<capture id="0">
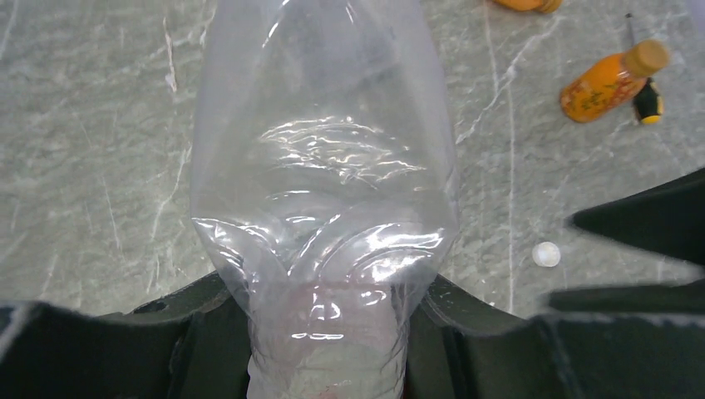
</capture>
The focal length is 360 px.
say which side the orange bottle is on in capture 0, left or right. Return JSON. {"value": "right"}
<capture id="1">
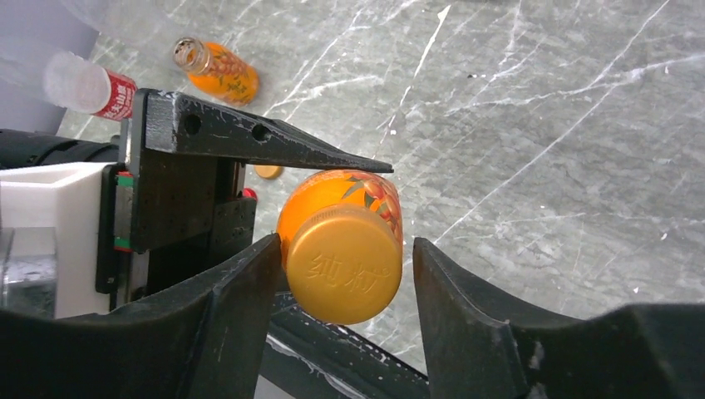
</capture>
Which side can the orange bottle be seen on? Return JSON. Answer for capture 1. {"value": "left"}
